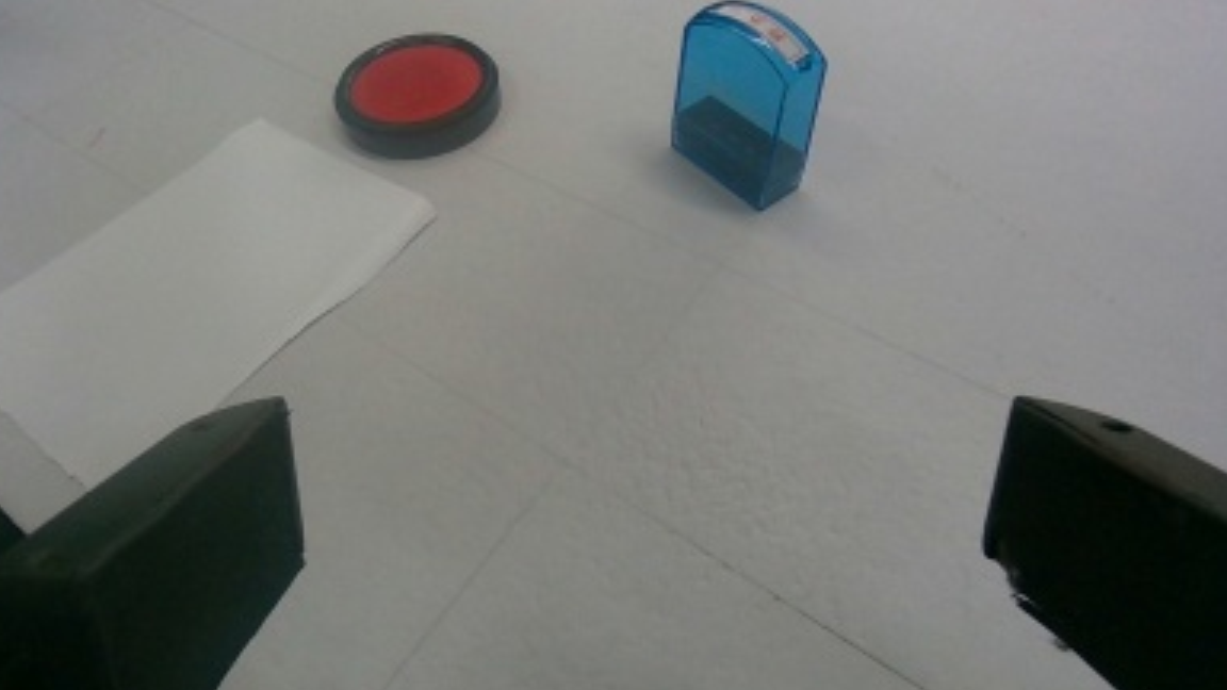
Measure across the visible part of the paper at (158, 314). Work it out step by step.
Actual size ≈ 14.9 cm
Edges: (8, 415), (369, 173)
Size in the image = √((369 − 8)² + (415 − 173)²) = 435 px
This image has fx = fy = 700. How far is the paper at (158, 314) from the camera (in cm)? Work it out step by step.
Distance = focal length × actual size / size in the image = 700 × 14.9 / 435 = 24.0 cm
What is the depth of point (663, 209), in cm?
25.8
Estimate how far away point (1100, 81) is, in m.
0.28
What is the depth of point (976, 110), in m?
0.28
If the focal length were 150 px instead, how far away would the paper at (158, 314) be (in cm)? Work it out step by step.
Distance = focal length × actual size / size in the image = 150 × 14.9 / 435 = 5.1 cm
